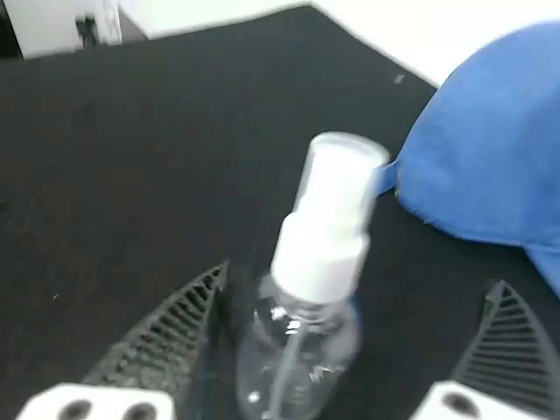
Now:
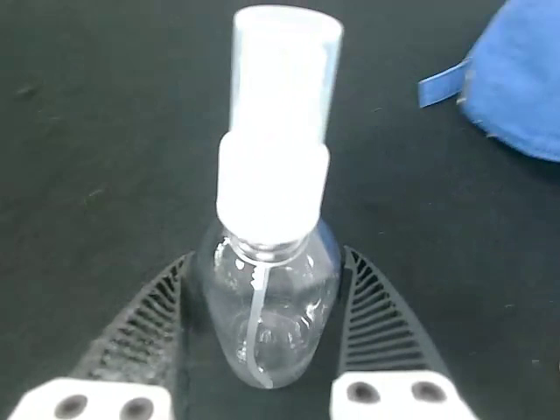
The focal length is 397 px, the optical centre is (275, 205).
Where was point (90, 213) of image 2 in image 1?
[45, 303]
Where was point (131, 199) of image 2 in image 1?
[87, 287]
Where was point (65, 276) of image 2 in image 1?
[16, 370]
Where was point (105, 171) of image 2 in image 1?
[62, 262]
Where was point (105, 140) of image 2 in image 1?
[63, 232]
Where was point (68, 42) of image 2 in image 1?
[33, 144]
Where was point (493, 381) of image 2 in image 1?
out of view
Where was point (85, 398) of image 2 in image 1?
on the gripper
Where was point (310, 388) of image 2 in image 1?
out of view
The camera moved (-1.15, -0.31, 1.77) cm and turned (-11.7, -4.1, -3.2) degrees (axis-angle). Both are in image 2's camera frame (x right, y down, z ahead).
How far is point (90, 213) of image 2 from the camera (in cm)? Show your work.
Match in image 1: (45, 303)
Lens distortion: small
Without the rotation = (45, 303) rotated by (11.7, 4.1, 3.2) degrees = (84, 207)
Parallax in x = 84 − 90 = -6 px, too small to triangulate
Estimated depth ≈ 20.3 cm
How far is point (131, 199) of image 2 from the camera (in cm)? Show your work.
Match in image 1: (87, 287)
Lens distortion: small
Without the rotation = (87, 287) rotated by (11.7, 4.1, 3.2) degrees = (122, 194)
Parallax in x = 122 − 131 = -9 px, too small to triangulate
Estimated depth ≈ 20.8 cm
